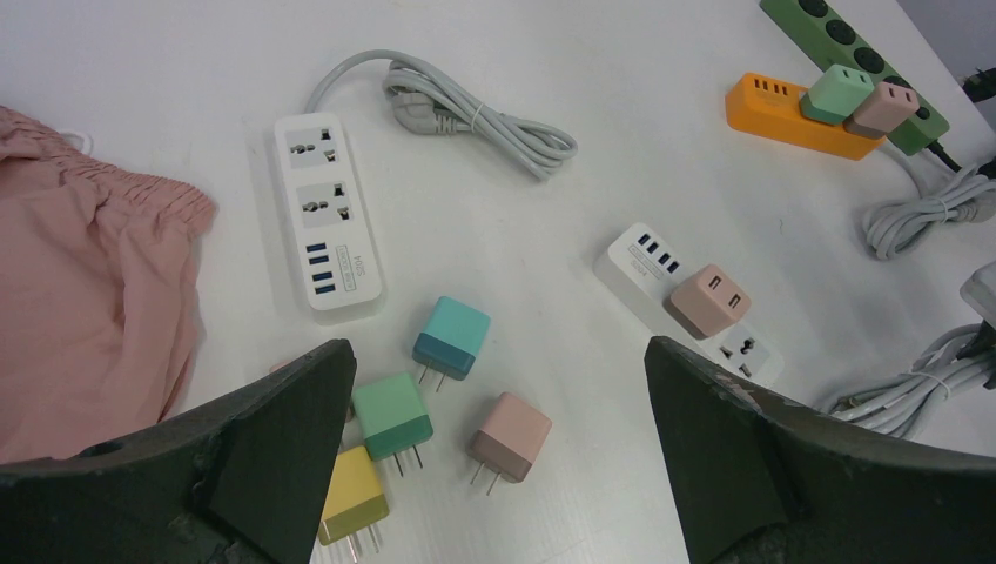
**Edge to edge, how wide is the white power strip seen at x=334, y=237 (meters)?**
0.050 m wide.

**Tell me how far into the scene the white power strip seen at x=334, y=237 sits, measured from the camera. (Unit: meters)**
Depth: 0.347 m.

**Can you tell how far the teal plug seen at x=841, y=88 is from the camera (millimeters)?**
Estimated at 460 mm.

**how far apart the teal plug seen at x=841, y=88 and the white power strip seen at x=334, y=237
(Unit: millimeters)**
That's roughly 463 mm.

